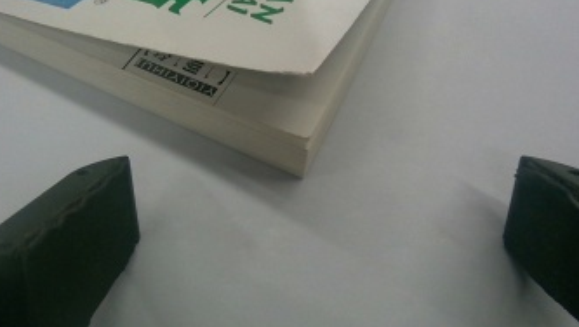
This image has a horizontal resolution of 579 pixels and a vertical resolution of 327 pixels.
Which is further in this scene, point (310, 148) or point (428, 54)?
point (428, 54)

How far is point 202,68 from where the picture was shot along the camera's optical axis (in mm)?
93

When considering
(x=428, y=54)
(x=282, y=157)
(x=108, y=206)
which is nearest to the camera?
(x=108, y=206)

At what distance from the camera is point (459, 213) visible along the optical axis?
0.098 m

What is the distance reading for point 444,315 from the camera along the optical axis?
0.088 metres

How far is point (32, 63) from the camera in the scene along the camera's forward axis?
0.118 metres

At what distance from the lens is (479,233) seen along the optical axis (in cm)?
9.6

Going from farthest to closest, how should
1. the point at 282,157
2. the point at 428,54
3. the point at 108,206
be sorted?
the point at 428,54 > the point at 282,157 > the point at 108,206

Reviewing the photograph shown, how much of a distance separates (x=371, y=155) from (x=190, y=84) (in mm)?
51

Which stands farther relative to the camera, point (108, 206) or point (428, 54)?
point (428, 54)

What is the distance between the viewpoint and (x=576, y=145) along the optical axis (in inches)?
4.18

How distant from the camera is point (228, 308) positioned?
3.47 inches

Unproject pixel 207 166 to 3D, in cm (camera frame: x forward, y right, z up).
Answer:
(10.3, -2.2, -0.1)

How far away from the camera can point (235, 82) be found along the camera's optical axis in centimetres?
9.1

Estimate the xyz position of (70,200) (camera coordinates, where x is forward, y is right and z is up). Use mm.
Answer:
(64, -37, -6)

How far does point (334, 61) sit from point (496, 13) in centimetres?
7.2

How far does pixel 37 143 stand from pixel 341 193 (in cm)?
8.7

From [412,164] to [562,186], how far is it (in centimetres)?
3.9

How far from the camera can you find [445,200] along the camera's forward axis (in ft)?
0.325

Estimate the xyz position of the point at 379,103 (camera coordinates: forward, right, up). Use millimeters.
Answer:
(112, 27, 18)

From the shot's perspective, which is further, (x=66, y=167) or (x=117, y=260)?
(x=66, y=167)

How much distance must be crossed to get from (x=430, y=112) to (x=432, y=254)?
42 millimetres

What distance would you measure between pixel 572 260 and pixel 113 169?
87 millimetres
